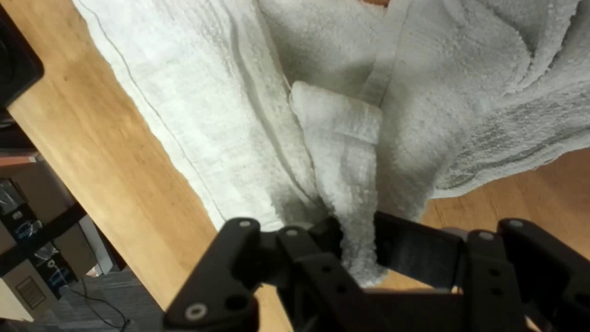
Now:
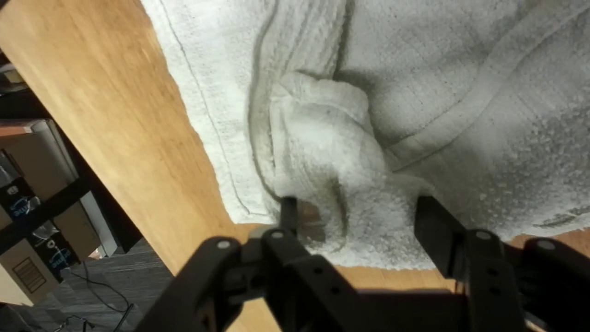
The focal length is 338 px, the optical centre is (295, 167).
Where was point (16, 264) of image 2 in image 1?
[19, 283]
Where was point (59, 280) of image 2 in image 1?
[58, 297]
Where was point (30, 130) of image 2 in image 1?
[34, 159]
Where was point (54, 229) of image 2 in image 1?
[54, 250]
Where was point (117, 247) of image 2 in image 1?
[112, 265]
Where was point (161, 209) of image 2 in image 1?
[138, 241]
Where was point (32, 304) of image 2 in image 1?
[32, 320]
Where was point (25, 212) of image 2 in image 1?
[28, 235]
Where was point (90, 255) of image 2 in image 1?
[87, 273]
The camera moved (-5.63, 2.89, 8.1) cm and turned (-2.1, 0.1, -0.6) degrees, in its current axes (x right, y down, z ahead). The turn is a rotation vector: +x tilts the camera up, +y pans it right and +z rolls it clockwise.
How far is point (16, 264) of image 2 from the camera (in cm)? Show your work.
Same point in image 1: (19, 283)
Lens distortion: small
Corrected for the turn = (19, 283) rotated by (2.1, -0.1, 0.6) degrees = (20, 267)
Parallax in x = 20 - 16 = 4 px, too small to triangulate
Estimated depth ≈ 75.7 cm
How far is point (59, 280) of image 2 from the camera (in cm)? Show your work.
Same point in image 1: (58, 297)
Lens distortion: small
Corrected for the turn = (58, 297) rotated by (2.1, -0.1, 0.6) degrees = (59, 281)
Parallax in y = 281 - 280 = 1 px, too small to triangulate
Estimated depth ≈ 84.1 cm
